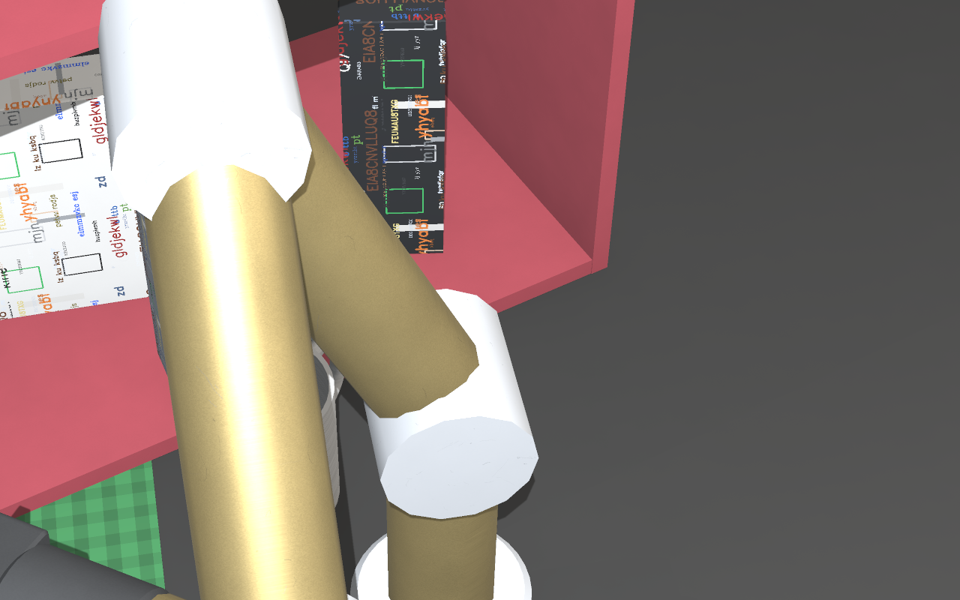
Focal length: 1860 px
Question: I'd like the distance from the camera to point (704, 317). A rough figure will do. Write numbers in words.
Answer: one hundred twenty centimetres

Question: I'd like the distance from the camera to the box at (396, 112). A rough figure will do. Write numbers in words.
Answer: one hundred thirteen centimetres

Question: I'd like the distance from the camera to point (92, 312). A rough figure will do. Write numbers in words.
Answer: one hundred seventeen centimetres

